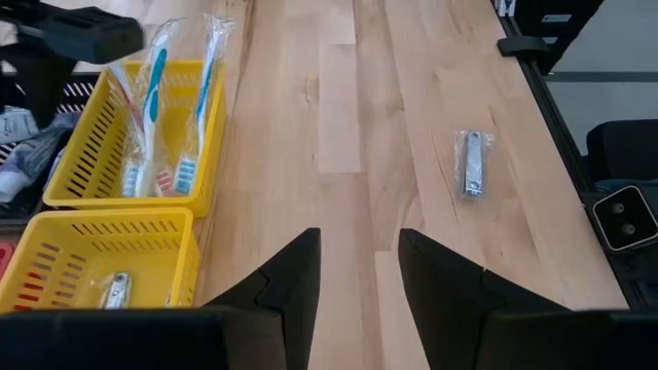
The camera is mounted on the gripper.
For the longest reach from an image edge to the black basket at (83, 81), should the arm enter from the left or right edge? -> right
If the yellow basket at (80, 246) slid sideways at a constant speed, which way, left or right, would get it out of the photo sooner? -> left
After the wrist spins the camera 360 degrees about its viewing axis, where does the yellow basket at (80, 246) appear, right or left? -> left
